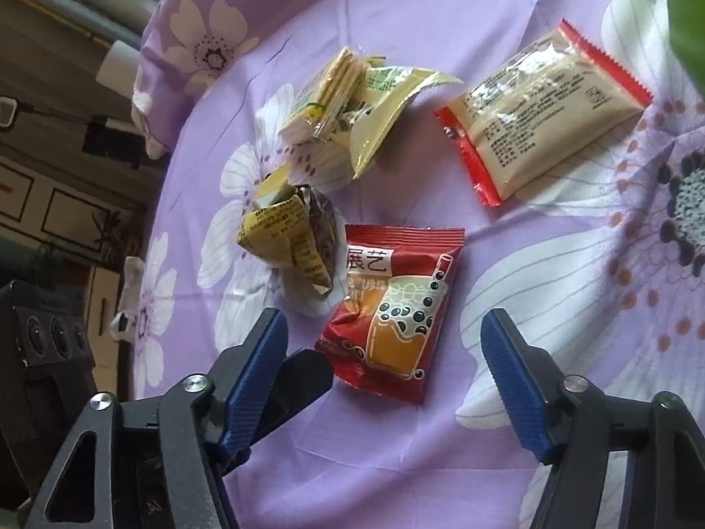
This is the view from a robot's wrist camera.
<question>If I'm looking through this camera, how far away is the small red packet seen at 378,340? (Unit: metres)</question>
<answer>0.148 m</answer>
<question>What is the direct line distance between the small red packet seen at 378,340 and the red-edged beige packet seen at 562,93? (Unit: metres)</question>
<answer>0.139 m</answer>
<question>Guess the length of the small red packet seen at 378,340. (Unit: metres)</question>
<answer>0.080 m</answer>
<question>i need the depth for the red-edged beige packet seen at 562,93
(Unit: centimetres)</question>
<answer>13.8 cm</answer>
